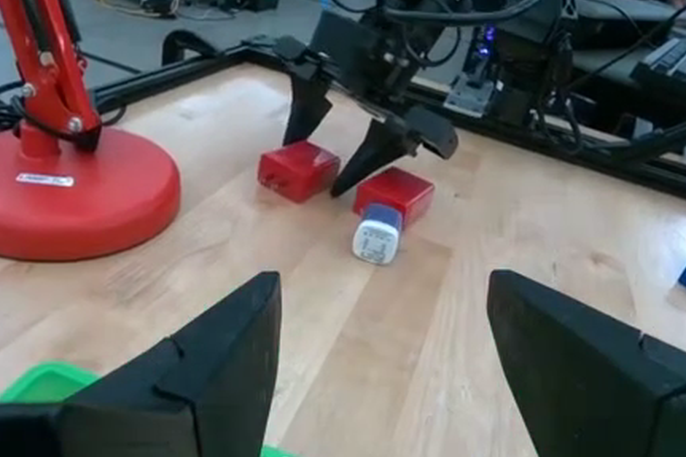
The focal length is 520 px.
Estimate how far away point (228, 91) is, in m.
0.596
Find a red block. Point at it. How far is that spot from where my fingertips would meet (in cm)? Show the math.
Where the fingertips would meet: at (383, 288), depth ≈ 11.0 cm
Red block: at (296, 171), depth ≈ 40.4 cm
Ahead = object depth - fingertip depth = 40.4 - 11.0 = 29.4 cm
Right of the fingertips ≈ -4.0 cm
Down from the fingertips ≈ -4.0 cm
Distance = √(ahead² + right² + down²) = √(29.4² + (-4.0)² + (-4.0)²) = 29.9 cm
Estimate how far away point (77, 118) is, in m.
0.324
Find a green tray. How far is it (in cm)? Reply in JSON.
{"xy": [53, 381], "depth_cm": 17.4}
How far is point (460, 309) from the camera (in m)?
0.338
